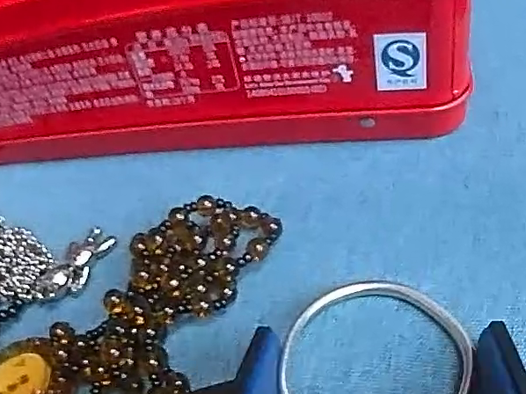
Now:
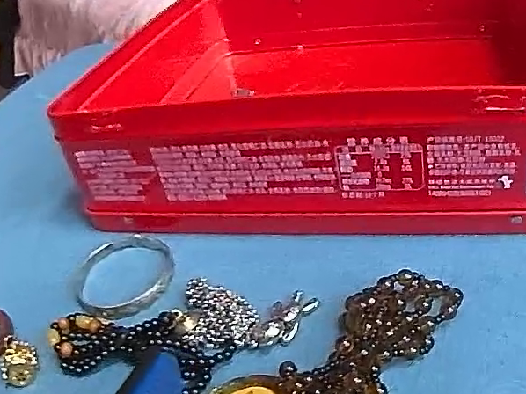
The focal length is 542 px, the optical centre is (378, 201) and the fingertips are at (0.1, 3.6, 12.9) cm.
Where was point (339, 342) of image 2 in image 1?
[110, 297]
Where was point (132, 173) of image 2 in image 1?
out of view
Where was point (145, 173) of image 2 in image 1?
out of view
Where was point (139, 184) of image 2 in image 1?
out of view
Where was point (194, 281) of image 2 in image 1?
out of view
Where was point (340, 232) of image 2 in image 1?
[159, 149]
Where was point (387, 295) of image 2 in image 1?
[180, 231]
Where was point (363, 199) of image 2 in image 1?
[173, 106]
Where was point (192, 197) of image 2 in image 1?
[1, 123]
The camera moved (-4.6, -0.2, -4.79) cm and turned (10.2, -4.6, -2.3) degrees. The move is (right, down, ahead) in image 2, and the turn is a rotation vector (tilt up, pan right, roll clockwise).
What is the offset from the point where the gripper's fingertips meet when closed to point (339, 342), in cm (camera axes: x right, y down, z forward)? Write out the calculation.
Match in image 1: (110, 297)
Lens distortion: too large to triangulate
Estimated depth ≈ 17.1 cm
Right of the camera ≈ -1.3 cm
Down from the camera ≈ 4.6 cm
From the fingertips = (right, down, depth) - fingertips = (-1.3, 4.6, 17.1) - (0.1, 3.6, 12.9) = (-1.4, 1.0, 4.2) cm
Between the fingers? no
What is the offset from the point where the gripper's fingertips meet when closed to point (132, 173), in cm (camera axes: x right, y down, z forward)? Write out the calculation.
Match in image 1: out of view, so can't triangulate
Estimated depth ≈ 22.5 cm
Right of the camera ≈ -11.1 cm
Down from the camera ≈ -1.2 cm
From the fingertips = (right, down, depth) - fingertips = (-11.1, -1.2, 22.5) - (0.1, 3.6, 12.9) = (-11.2, -4.8, 9.6) cm
Between the fingers? no
